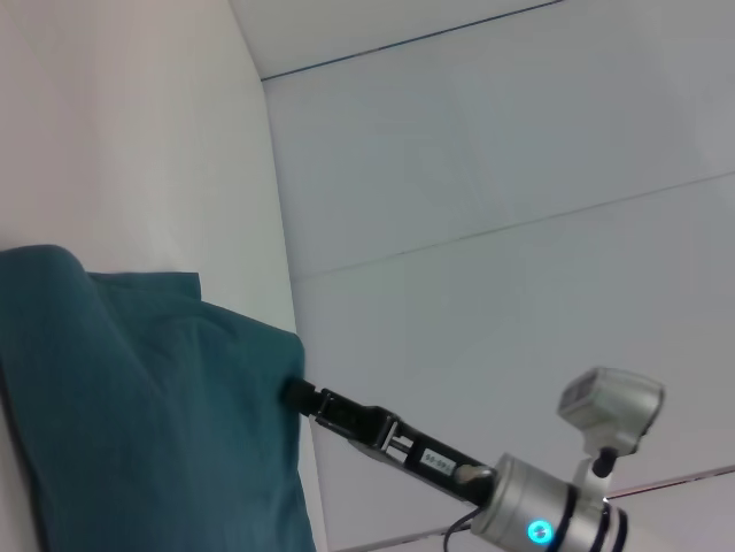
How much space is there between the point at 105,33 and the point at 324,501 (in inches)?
23.10

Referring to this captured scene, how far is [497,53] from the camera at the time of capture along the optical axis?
108.9cm

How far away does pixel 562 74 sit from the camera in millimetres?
1045

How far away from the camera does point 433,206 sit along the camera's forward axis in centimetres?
100.4

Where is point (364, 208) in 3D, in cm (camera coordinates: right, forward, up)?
(0.7, 103.0, 10.6)

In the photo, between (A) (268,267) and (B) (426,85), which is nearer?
(A) (268,267)

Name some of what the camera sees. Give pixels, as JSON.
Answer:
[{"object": "shirt", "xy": [139, 415]}]

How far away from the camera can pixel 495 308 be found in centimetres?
91.5

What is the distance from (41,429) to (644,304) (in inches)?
29.83

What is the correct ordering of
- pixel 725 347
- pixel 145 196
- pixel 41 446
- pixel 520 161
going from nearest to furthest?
1. pixel 41 446
2. pixel 145 196
3. pixel 725 347
4. pixel 520 161

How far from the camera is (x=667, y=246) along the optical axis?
2.932 feet

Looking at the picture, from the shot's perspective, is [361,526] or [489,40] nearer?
[361,526]

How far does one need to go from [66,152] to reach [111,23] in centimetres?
16.8

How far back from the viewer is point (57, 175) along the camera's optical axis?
365mm

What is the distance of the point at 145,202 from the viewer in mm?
483

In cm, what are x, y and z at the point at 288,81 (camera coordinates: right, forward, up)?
(-11.6, 115.5, 32.9)

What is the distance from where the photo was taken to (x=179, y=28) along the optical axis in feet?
2.31

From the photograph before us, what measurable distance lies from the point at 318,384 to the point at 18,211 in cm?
63.5
